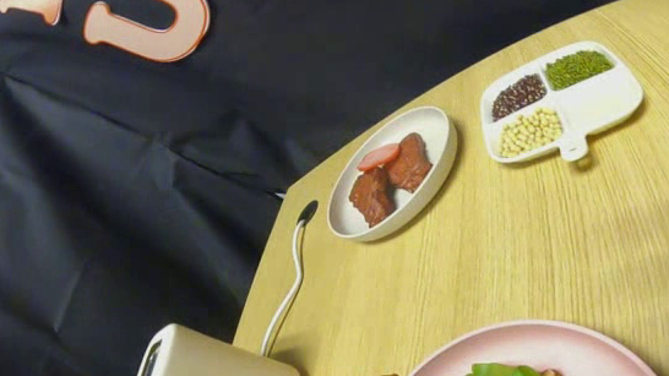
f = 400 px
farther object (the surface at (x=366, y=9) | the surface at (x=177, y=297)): The surface at (x=177, y=297)
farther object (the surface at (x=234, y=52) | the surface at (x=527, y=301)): The surface at (x=234, y=52)
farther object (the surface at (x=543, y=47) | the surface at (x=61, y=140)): The surface at (x=61, y=140)
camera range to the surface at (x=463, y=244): 327 mm
